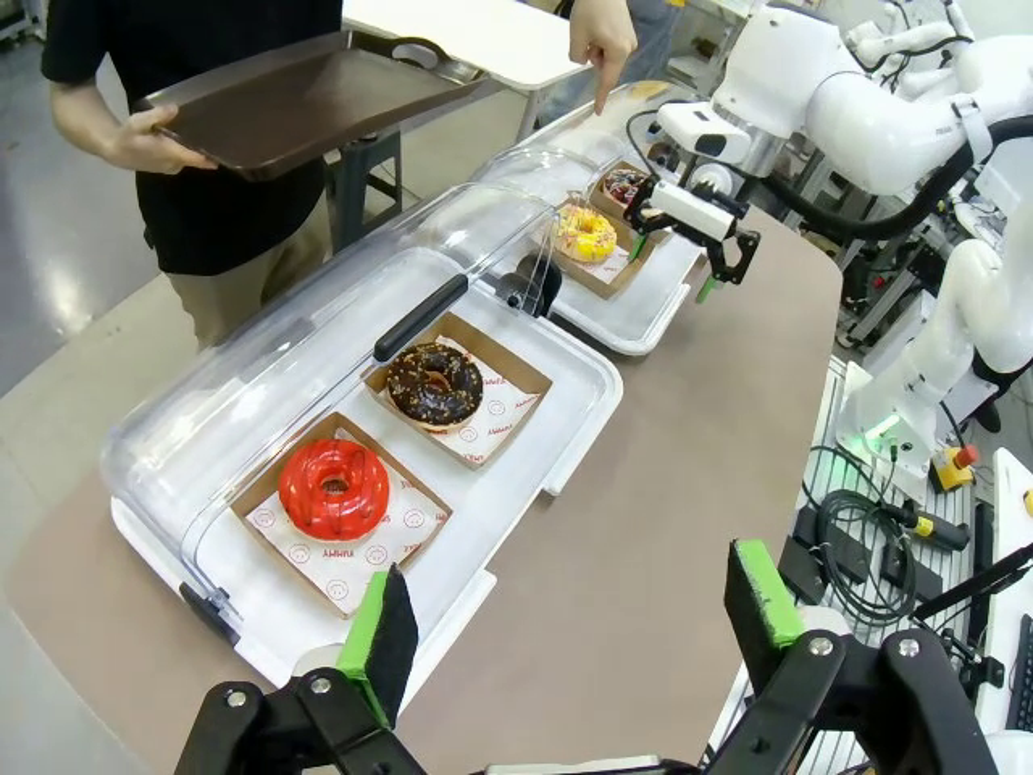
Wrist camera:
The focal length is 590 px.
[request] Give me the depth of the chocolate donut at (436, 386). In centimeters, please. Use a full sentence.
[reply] In this image, the depth of the chocolate donut at (436, 386) is roughly 58.9 cm.
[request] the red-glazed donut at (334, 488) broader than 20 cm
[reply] no
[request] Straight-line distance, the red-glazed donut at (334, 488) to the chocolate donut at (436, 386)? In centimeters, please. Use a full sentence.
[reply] The red-glazed donut at (334, 488) and the chocolate donut at (436, 386) are 15.3 cm apart.
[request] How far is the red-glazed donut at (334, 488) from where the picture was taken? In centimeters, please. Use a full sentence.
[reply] The estimated depth of the red-glazed donut at (334, 488) from the camera is 49.5 cm.
